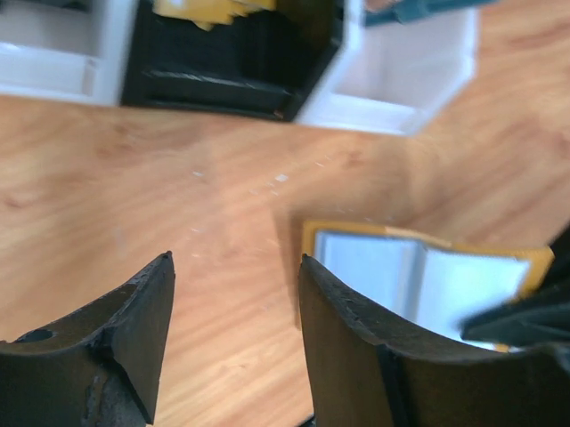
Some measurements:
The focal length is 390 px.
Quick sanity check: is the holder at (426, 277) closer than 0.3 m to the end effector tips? yes
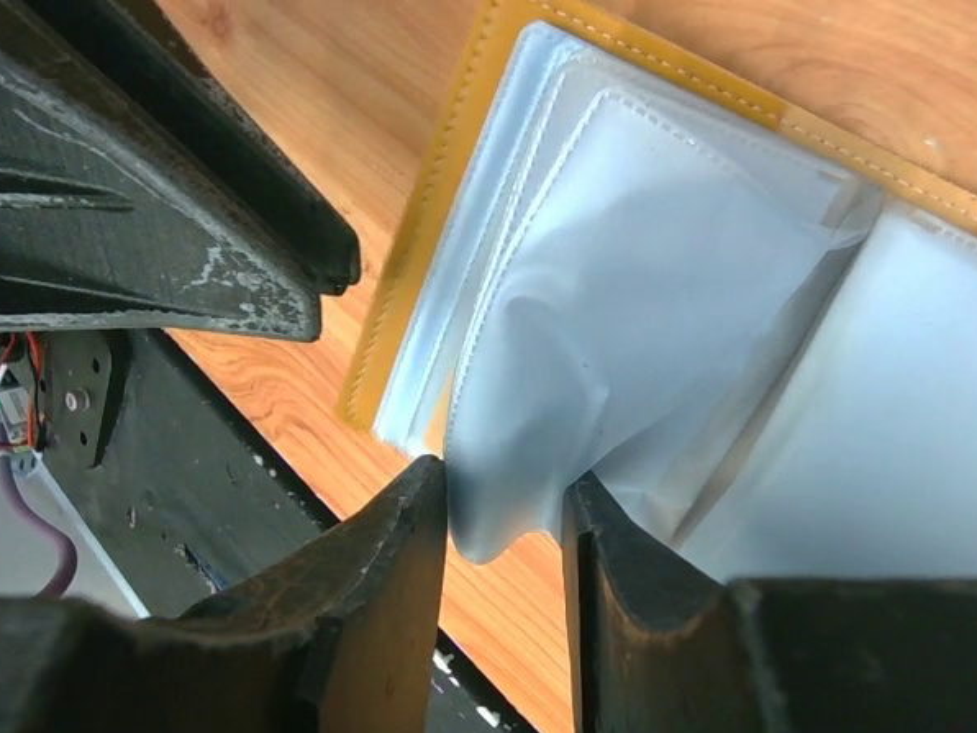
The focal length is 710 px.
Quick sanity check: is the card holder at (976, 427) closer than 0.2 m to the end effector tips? yes
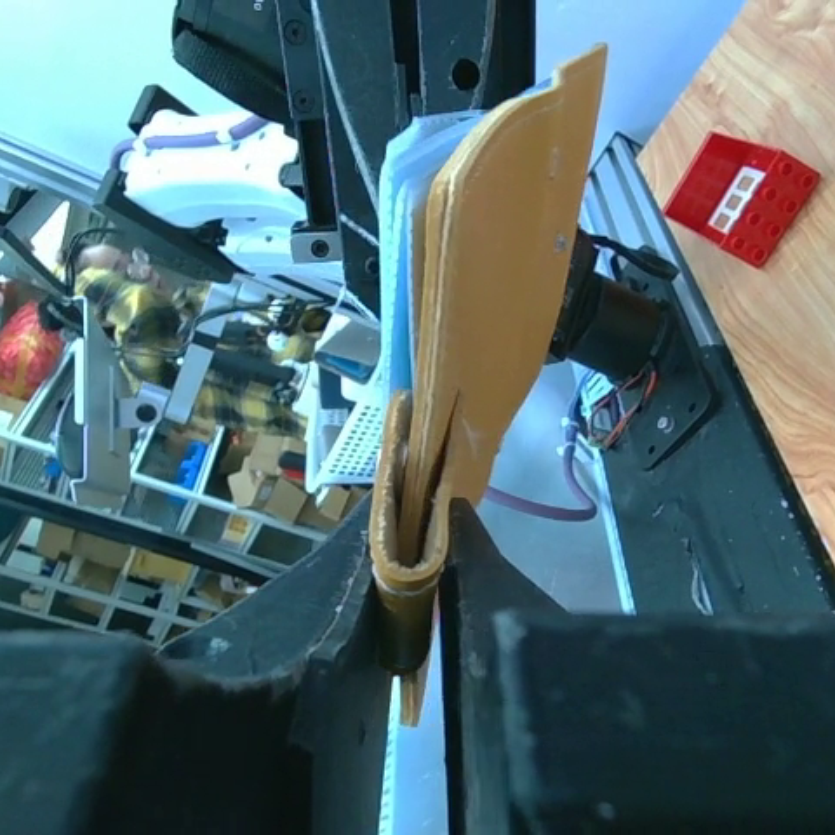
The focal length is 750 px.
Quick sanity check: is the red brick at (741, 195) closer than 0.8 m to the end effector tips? yes
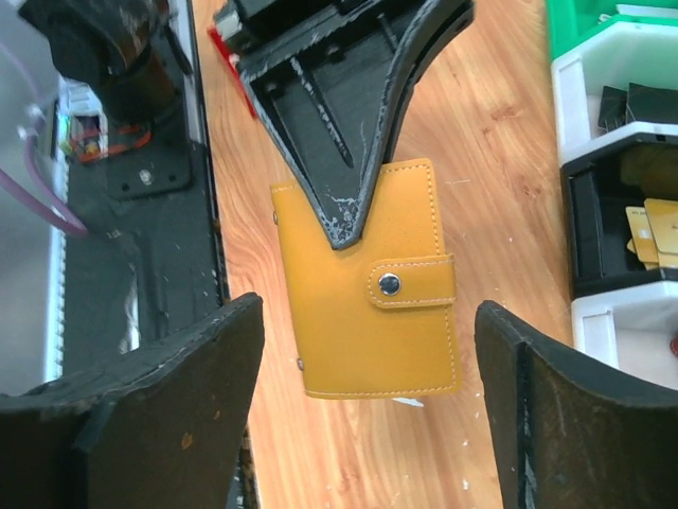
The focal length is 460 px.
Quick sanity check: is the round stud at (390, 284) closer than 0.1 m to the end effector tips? yes
